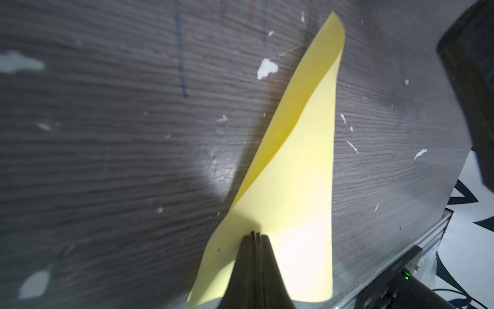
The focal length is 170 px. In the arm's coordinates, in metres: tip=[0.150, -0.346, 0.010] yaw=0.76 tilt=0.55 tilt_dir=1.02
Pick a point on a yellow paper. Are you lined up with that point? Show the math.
Yellow paper: pixel (282, 203)
Going straight down, the gripper lands at: (249, 248)
Offset right in the image ≈ 0.017 m
Offset up in the image ≈ 0.024 m
Image right, in the arm's axes = (cos(yaw), sin(yaw)) = (cos(0.76), sin(0.76)) = (0.725, 0.689)
Image up, in the arm's axes = (-sin(yaw), cos(yaw)) = (-0.689, 0.725)
Move = offset right · image right + offset up · image up = 0.017 · (0.725, 0.689) + 0.024 · (-0.689, 0.725) = (-0.004, 0.029) m
Target = tip + move = (0.150, -0.346) + (-0.004, 0.029) = (0.146, -0.317) m
Distance to move = √((-0.004)² + 0.029²) = 0.029 m
Lined up (within 0.02 m)? 0.029 ≥ 0.02, so no
